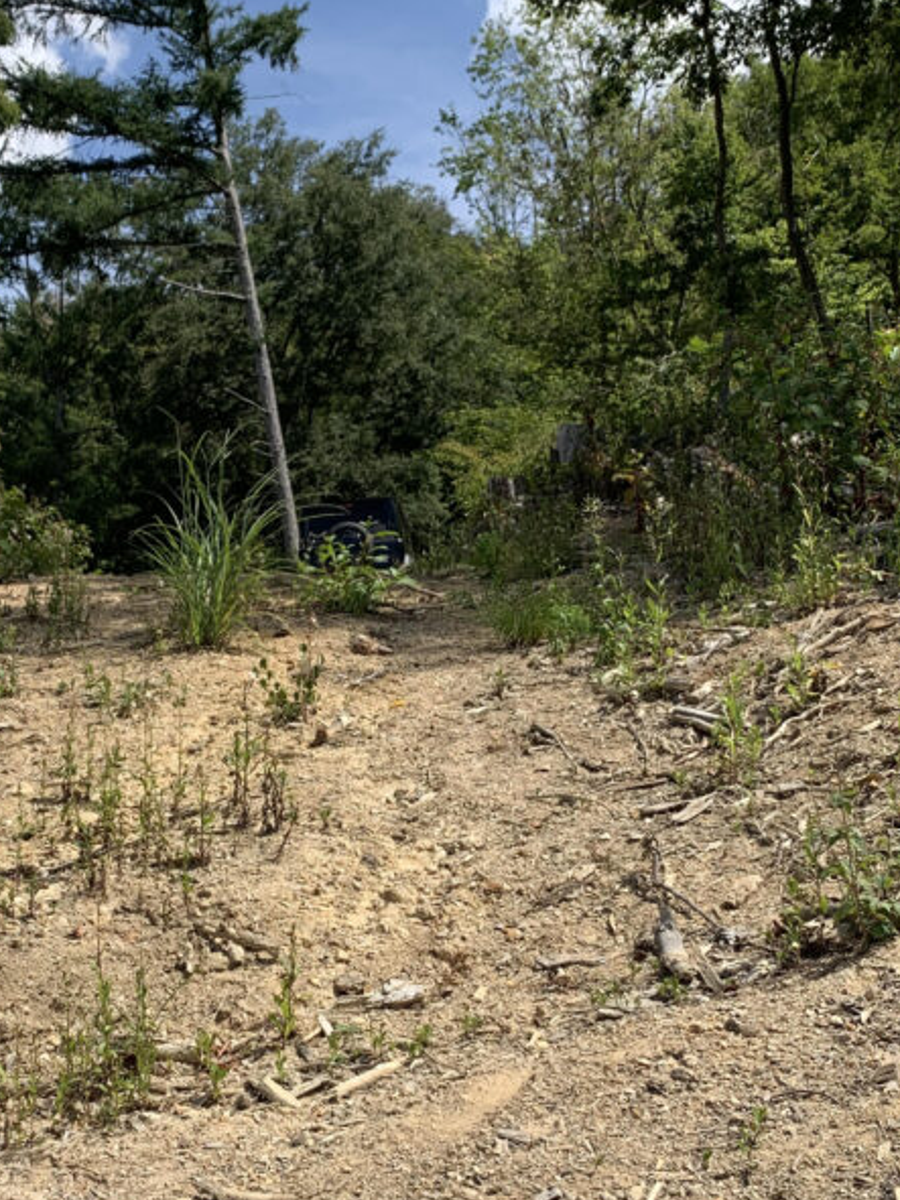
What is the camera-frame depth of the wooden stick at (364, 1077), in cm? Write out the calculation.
Opposite edges: (331, 1096), (406, 1061)
Real size across the line of sight ≈ 18.8 cm
Size in pixels = √((406 - 331)² + (1096 - 1061)²) = 83 px
Focal length ≈ 1330 px
Distance = focal length × real size / size in pixels = 1330 × 18.8 / 83 = 301.3 cm
